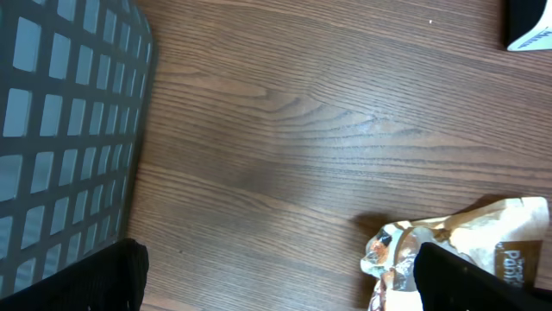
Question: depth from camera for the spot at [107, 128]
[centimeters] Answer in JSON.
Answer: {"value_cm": 24.4}

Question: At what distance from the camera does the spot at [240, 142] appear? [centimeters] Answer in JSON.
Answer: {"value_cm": 33.5}

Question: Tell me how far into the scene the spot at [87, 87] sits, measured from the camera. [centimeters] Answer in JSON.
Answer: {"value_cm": 20.7}

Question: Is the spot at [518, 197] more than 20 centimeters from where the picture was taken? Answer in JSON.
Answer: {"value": true}

